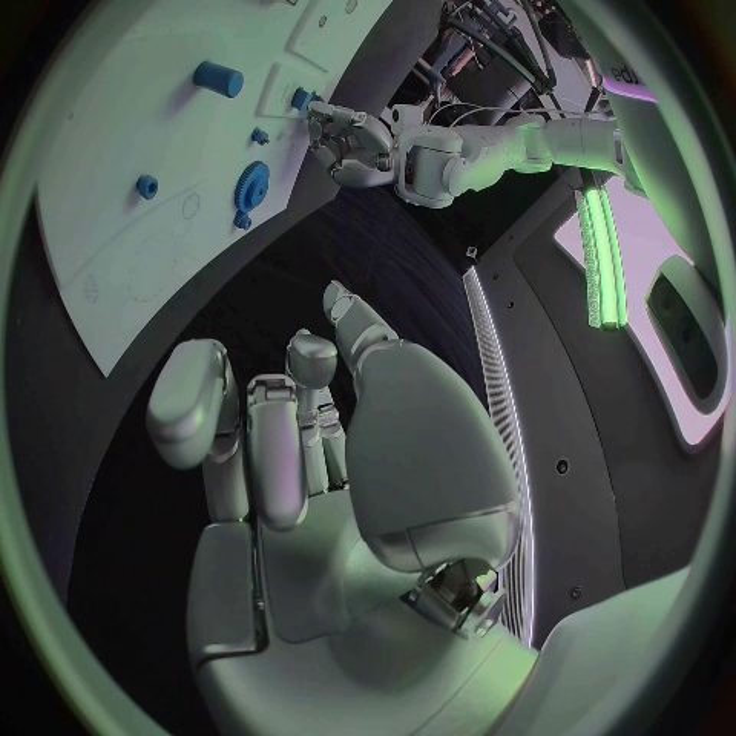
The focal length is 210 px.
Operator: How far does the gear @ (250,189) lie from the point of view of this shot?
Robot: About 0.7 ft from the camera.
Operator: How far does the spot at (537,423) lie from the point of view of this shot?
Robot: About 3.7 ft from the camera.
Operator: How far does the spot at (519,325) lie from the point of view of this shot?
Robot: About 5.2 ft from the camera.
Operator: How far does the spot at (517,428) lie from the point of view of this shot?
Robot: About 4.0 ft from the camera.
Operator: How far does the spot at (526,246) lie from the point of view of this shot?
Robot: About 5.9 ft from the camera.
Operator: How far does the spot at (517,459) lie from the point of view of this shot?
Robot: About 3.7 ft from the camera.
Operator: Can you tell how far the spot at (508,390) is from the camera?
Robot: I'd say 4.7 ft.
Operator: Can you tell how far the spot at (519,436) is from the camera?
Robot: It's 3.9 ft away.
